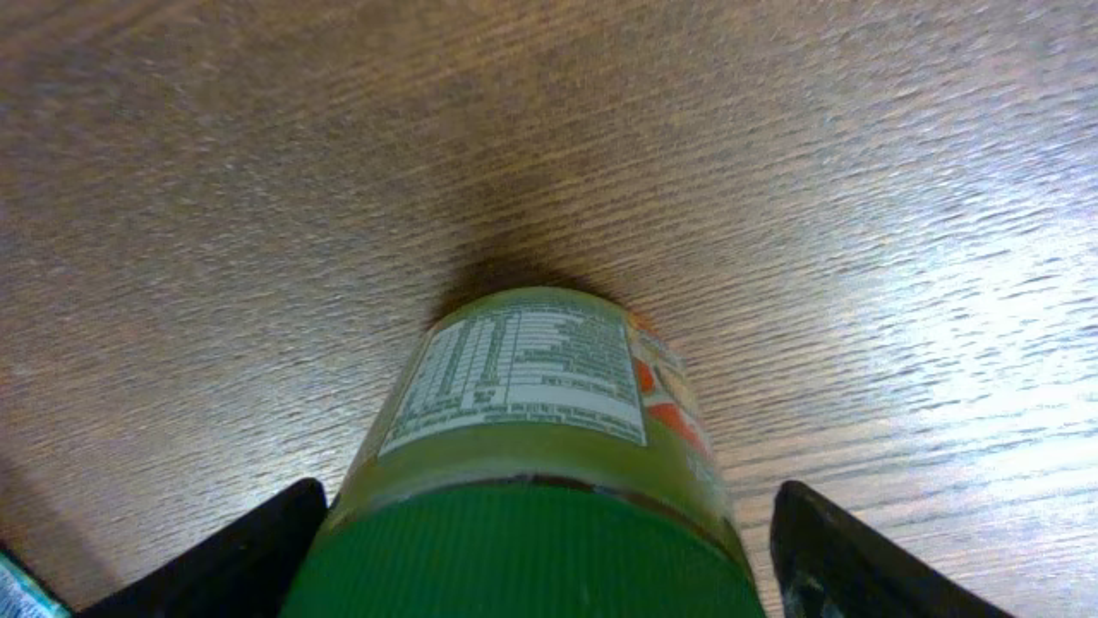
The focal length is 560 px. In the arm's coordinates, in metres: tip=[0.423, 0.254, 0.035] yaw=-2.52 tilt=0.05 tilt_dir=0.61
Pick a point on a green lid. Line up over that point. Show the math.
Green lid: pixel (486, 550)
Spot straight below the gripper: (552, 385)
Offset right in the picture ≈ -0.005 m
Offset up in the picture ≈ 0.023 m (measured in the arm's xy plane; from this camera angle, the point appears below the landing spot)
Picture right, in the arm's axes = (cos(yaw), sin(yaw)) = (cos(-2.52), sin(-2.52)) = (-0.813, -0.582)
Picture up, in the arm's axes = (-sin(yaw), cos(yaw)) = (0.582, -0.813)
Move = offset right × picture right + offset up × picture up = -0.005 × (-0.813, -0.582) + 0.023 × (0.582, -0.813) = (0.017, -0.016) m
Goal = tip + move = (0.423, 0.254) + (0.017, -0.016) = (0.440, 0.238) m
Distance to move = √(0.017² + (-0.016)²) = 0.023 m
Already lined up (within 0.02 m)? 0.023 ≥ 0.02, so no
